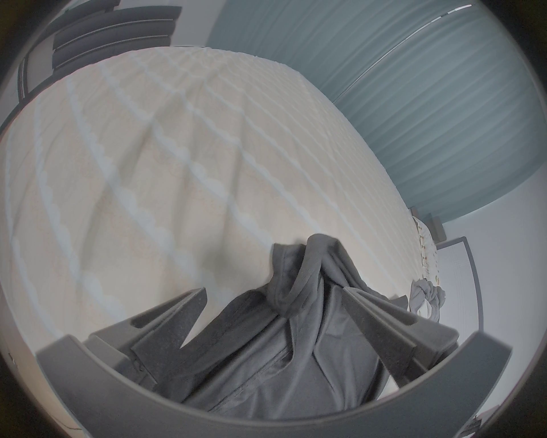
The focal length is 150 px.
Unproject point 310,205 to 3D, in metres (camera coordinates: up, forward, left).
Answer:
(0.021, 0.232, -0.059)

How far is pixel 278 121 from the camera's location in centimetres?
28.4

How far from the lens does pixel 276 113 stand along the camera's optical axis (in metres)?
0.296

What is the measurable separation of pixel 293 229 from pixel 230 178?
0.104m

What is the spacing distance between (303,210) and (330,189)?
0.110 meters

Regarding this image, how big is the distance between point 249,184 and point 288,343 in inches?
7.50

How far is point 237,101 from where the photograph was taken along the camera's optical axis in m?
0.237

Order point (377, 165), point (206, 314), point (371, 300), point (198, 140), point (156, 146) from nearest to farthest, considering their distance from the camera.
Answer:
point (371, 300), point (206, 314), point (156, 146), point (198, 140), point (377, 165)

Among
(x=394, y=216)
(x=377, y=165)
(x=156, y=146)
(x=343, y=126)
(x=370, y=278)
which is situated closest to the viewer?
(x=156, y=146)

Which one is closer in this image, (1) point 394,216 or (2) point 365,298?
(2) point 365,298

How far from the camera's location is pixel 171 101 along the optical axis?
15.6 cm

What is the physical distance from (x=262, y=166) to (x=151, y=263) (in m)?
0.177

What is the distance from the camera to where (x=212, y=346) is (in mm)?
96

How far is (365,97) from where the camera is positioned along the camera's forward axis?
86.2 cm

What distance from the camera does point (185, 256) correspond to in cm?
11.7

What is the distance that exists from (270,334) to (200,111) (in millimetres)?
304

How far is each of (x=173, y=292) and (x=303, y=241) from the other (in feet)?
0.522

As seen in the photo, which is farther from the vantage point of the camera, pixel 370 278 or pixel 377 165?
pixel 377 165

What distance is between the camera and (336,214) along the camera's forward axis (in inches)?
10.47

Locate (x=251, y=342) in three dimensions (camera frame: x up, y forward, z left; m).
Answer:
(-0.118, 0.116, 0.020)

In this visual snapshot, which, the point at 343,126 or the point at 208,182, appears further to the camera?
the point at 343,126

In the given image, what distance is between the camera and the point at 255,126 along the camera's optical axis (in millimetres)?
233

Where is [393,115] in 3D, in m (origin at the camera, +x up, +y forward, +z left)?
(0.841, 0.833, -0.981)
